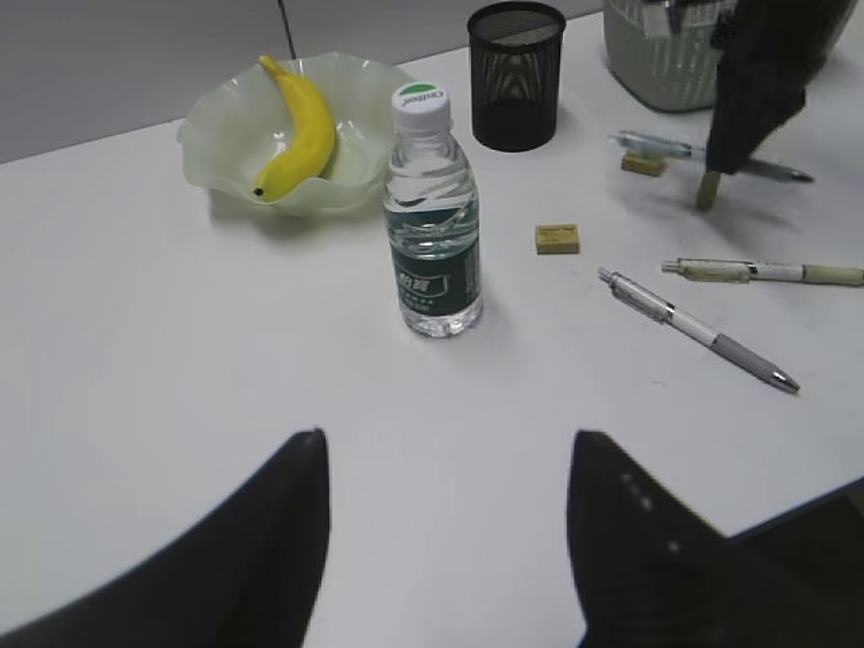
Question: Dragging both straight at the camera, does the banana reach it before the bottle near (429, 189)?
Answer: no

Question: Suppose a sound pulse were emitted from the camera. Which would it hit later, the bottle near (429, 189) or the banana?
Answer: the banana

